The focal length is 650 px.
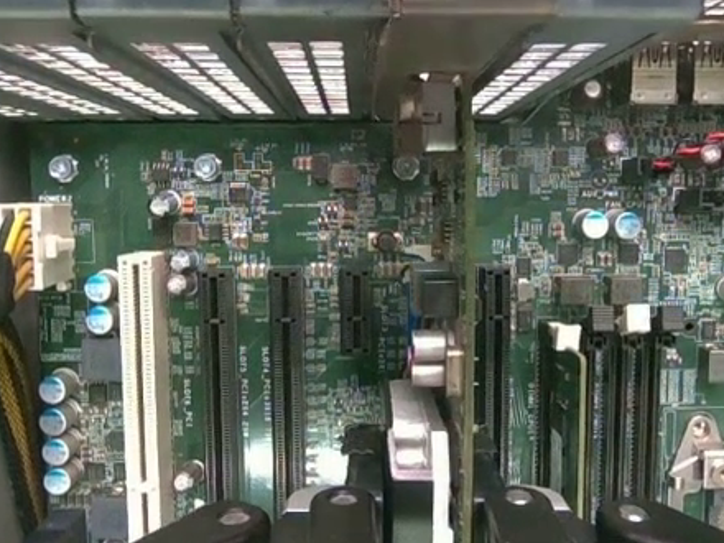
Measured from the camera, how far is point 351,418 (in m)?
0.20

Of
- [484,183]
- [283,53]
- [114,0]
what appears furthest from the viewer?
[484,183]

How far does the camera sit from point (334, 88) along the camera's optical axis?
13.6cm

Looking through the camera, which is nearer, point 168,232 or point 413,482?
point 413,482

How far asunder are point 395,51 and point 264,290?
0.11 meters

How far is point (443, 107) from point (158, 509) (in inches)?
5.64

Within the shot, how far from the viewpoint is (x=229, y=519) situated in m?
0.10

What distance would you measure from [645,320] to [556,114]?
6.5cm

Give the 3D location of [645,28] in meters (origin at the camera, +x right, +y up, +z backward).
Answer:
(0.040, 0.034, -0.088)

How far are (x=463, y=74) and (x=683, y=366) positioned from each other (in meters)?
0.14

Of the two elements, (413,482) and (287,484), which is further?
(287,484)

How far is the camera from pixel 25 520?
19.8 cm

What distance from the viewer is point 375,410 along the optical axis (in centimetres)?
20.0

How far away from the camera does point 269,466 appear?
20.0cm

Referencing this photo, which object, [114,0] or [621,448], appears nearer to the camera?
[114,0]

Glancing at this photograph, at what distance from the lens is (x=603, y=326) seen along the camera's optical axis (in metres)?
0.18

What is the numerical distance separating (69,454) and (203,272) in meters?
0.07

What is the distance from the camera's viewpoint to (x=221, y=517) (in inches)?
4.07

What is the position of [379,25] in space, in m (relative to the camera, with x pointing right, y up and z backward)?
(0.002, 0.034, -0.088)

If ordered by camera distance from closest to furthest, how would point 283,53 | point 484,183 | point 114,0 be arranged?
point 114,0
point 283,53
point 484,183

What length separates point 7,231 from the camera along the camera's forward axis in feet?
0.55

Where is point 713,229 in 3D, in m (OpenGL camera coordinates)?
(0.108, 0.013, -0.194)
